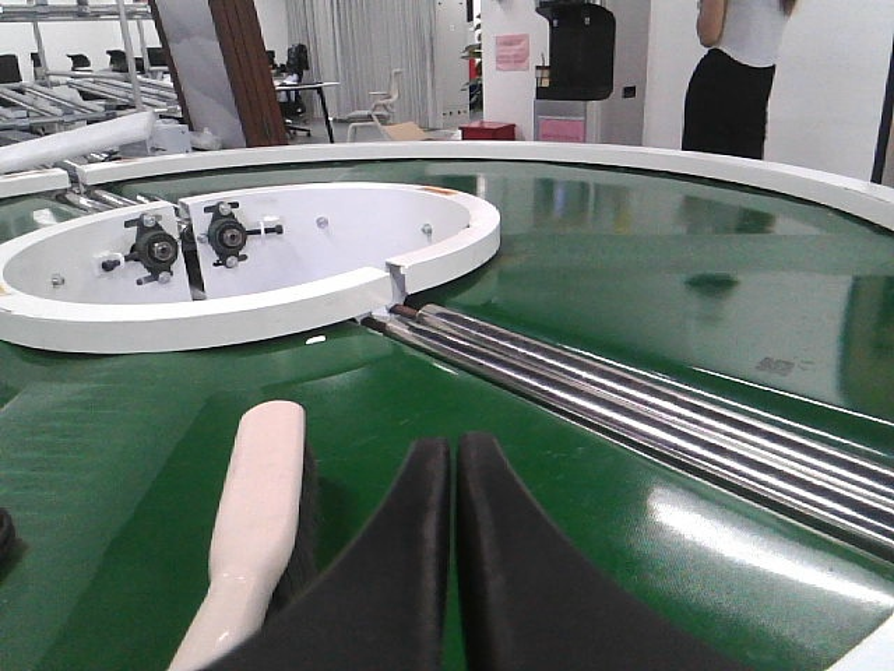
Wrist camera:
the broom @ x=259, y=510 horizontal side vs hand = left
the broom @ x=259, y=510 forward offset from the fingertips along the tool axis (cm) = 15.6
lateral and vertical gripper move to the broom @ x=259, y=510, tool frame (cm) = left: 8.2, then down: 12.3
